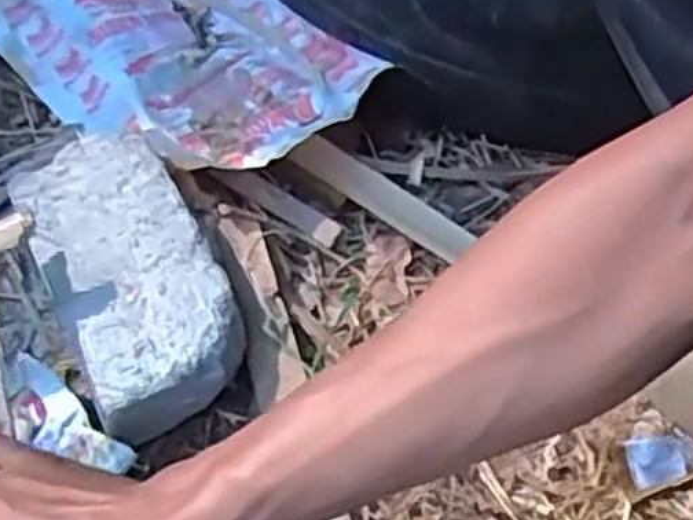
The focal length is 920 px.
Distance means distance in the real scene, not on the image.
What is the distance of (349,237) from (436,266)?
0.065 m

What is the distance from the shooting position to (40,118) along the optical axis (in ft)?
2.351

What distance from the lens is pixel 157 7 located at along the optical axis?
73.7 cm

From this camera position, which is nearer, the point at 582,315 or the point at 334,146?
the point at 582,315

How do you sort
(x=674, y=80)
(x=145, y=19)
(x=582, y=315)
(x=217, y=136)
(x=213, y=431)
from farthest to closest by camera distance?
(x=145, y=19) > (x=217, y=136) > (x=213, y=431) > (x=674, y=80) > (x=582, y=315)

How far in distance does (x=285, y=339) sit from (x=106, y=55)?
277 mm

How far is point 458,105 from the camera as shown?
667 mm

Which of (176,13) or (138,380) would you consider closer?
(138,380)

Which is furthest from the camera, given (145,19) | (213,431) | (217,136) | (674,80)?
(145,19)

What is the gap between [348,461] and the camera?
343 mm

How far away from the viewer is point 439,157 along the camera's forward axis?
0.694 metres

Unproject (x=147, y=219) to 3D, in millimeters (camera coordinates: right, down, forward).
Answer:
(-125, -26, 579)

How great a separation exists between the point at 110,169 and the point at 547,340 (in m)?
0.361

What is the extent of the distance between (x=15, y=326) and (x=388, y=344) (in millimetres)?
361

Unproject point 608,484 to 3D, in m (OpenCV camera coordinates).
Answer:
(0.152, 0.131, 0.534)

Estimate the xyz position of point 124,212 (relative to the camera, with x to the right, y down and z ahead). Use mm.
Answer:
(-140, -30, 581)

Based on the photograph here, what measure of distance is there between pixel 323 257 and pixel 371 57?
151mm

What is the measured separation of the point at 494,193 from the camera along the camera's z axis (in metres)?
0.666

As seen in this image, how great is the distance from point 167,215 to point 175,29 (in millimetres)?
215

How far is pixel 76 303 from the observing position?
0.548 m

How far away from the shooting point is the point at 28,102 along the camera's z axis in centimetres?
72.8

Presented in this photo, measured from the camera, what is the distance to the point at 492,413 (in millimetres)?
337
